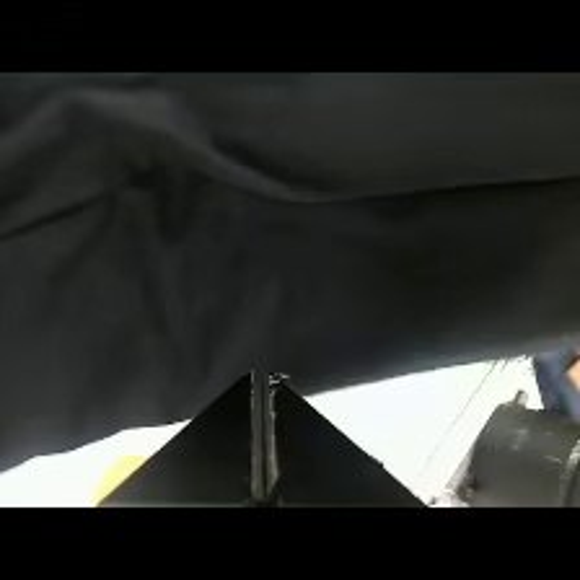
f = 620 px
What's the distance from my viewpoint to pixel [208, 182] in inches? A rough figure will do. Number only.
11
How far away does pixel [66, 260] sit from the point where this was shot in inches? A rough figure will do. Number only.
10
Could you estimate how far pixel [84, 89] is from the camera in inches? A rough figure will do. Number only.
10
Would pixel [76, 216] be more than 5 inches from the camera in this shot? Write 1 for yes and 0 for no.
1
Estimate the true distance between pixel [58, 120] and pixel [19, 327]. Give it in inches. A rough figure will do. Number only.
3
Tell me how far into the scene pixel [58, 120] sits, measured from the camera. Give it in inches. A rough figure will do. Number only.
9
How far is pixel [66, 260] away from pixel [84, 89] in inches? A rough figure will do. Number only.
3
